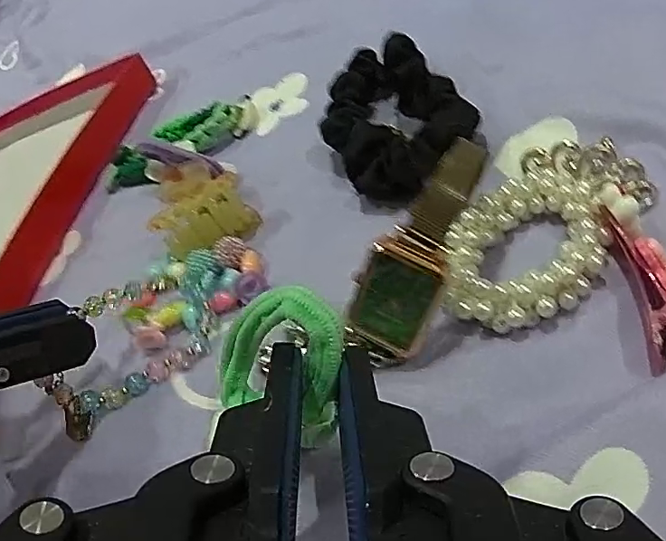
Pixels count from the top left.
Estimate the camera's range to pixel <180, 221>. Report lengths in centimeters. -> Maybe 21.7 cm.
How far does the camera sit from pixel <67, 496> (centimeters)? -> It's roughly 16.5 cm from the lens.
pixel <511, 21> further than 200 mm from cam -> Yes
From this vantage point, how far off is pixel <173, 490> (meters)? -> About 0.076 m from the camera.
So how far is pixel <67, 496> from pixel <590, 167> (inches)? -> About 8.5 in, straight-line.
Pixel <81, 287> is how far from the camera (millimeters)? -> Depth: 247 mm.
